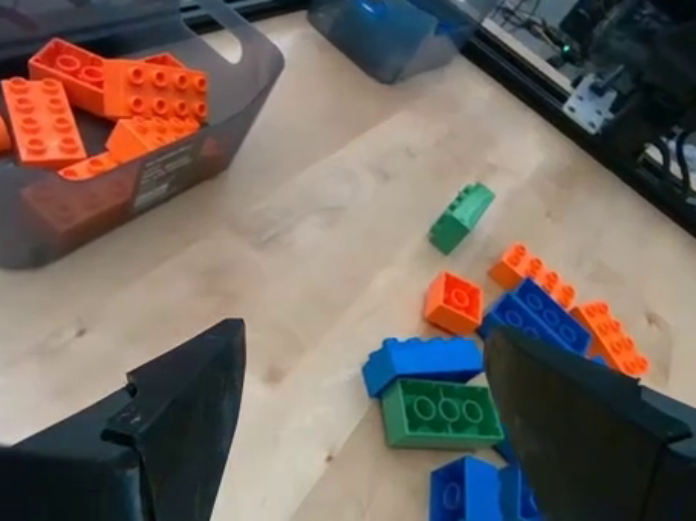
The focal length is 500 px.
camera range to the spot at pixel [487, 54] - 64 cm.
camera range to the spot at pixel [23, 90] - 27 cm.
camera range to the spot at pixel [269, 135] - 39 cm.
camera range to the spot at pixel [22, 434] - 20 cm.
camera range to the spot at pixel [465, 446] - 29 cm.
